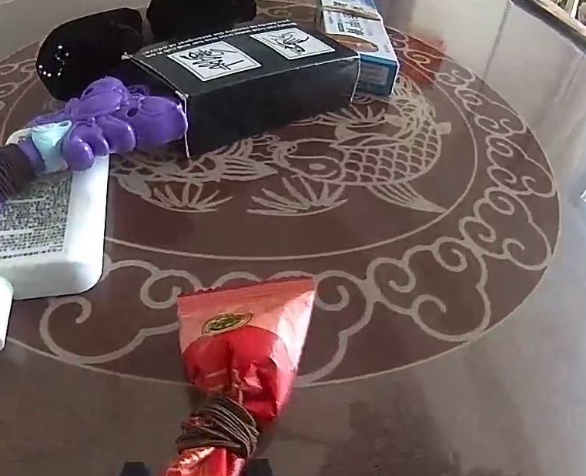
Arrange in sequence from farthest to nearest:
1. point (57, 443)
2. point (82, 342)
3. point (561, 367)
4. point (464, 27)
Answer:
point (464, 27)
point (561, 367)
point (82, 342)
point (57, 443)

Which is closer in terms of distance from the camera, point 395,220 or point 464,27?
point 395,220

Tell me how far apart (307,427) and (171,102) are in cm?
12.1

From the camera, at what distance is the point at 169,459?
115 millimetres

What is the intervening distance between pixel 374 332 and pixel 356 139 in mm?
108

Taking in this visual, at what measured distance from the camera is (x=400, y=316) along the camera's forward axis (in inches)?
6.31

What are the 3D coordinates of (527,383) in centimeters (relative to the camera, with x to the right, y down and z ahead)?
(8.7, 4.5, 15.2)

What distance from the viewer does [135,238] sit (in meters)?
0.17

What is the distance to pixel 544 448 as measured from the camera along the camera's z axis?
13.6cm

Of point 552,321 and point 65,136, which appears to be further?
point 552,321

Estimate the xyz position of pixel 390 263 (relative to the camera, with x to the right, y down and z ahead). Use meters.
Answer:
(0.037, 0.008, 0.176)

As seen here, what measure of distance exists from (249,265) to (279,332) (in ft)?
0.17

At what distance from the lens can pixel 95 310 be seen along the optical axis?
144 mm

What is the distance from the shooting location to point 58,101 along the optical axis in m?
0.23

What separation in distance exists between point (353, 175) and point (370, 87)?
81 mm

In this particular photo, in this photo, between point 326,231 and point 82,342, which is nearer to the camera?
point 82,342

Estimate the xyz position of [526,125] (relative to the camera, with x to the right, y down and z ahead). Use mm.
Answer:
(156, -82, 284)

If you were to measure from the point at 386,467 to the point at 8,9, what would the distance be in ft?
1.48

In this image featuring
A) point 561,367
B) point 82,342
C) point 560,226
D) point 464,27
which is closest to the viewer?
point 82,342

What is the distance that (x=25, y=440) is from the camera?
0.11 m

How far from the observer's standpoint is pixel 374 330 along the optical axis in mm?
155

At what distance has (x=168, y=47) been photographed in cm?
20.6

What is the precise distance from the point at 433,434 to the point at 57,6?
1.344 ft
